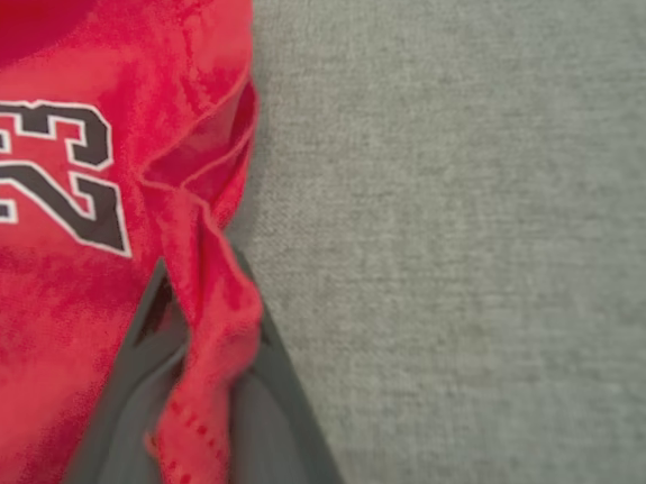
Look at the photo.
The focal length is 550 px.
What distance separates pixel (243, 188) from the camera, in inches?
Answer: 4.1
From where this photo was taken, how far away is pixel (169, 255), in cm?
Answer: 8.7
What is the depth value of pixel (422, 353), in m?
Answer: 0.093
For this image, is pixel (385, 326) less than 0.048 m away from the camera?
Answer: No
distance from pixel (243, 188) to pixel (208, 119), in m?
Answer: 0.015
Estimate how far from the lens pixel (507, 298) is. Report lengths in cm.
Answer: 9.9
